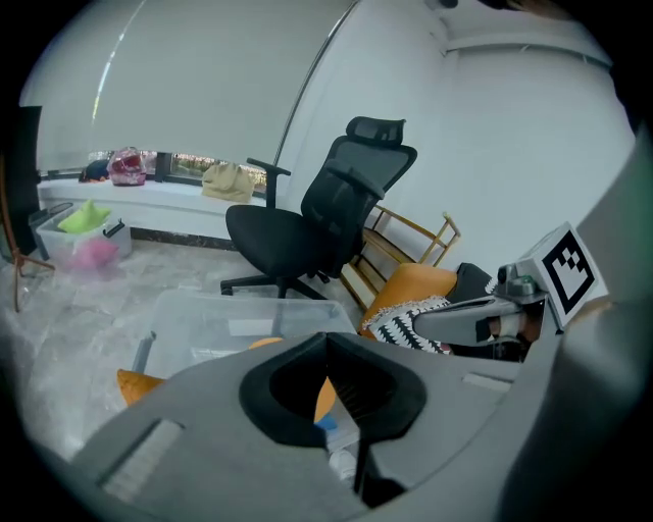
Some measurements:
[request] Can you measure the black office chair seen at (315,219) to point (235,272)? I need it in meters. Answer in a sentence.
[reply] I'd say 0.591 m.
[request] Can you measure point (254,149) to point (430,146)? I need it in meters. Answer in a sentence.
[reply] I'd say 1.343 m.
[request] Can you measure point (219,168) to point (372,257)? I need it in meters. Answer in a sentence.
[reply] I'd say 1.351 m.
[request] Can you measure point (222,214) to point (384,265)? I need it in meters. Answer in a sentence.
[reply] I'd say 1.263 m.
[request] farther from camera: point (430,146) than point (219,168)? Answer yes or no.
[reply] yes
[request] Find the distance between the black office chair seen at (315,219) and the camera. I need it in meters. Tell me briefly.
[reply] About 0.835 m.
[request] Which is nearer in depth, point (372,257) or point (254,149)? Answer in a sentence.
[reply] The nearer one is point (254,149).
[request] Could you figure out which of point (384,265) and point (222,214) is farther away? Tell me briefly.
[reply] Point (384,265), by depth.
